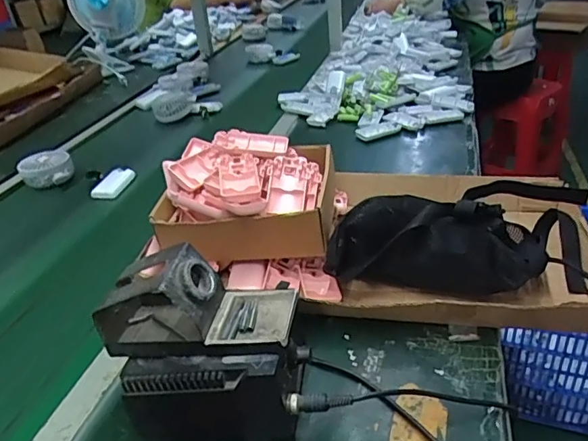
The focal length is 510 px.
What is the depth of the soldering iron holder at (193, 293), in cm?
45.5
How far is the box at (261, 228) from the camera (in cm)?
68.5
